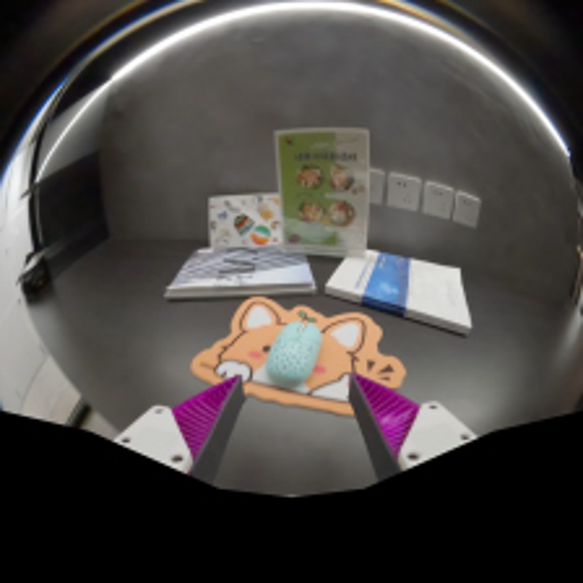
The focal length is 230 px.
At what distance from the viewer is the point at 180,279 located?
0.448 meters

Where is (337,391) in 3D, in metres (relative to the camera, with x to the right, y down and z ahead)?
(0.054, 0.122, 0.253)

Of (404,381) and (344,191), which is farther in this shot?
(344,191)

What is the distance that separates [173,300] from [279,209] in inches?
14.19

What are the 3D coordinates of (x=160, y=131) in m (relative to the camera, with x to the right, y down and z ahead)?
(-0.447, -0.540, 0.519)

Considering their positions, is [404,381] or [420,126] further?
[420,126]

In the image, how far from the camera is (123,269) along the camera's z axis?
1.761 feet

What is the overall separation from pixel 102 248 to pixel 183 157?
0.567 metres

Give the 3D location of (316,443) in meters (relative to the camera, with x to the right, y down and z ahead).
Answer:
(0.026, 0.161, 0.199)

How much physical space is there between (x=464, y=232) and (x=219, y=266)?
2.196ft

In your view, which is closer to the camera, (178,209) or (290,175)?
(290,175)

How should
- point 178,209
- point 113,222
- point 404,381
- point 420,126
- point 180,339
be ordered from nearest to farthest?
point 404,381 → point 180,339 → point 420,126 → point 178,209 → point 113,222

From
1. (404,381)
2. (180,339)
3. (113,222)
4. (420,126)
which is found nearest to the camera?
(404,381)

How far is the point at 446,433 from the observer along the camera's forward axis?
6.3cm

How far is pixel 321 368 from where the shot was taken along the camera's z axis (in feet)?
0.933

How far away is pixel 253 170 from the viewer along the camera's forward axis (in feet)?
1.826

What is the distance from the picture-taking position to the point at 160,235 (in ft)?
2.397

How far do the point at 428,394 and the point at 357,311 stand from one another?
195mm

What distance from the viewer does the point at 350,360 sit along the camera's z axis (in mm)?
295

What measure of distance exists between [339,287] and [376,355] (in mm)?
156

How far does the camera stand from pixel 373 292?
0.401 metres

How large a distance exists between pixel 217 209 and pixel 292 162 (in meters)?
0.253

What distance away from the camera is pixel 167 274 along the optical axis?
1.648 feet
